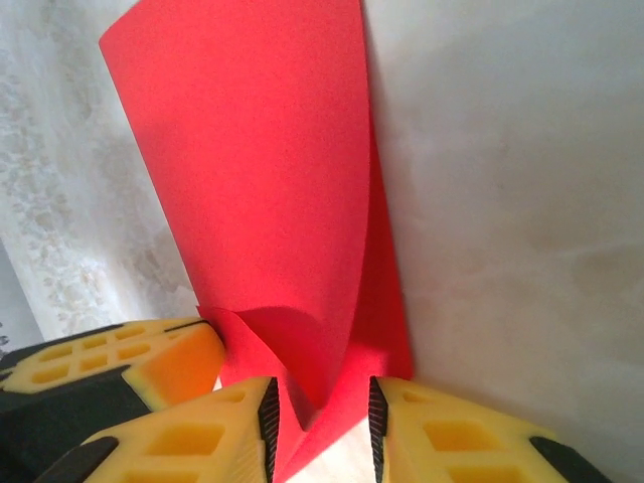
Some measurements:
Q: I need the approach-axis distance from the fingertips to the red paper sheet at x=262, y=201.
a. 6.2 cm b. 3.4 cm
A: b. 3.4 cm
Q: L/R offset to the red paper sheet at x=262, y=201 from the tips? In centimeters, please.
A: Left: 1.7 cm.
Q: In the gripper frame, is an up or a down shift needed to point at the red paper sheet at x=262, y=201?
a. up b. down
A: a. up
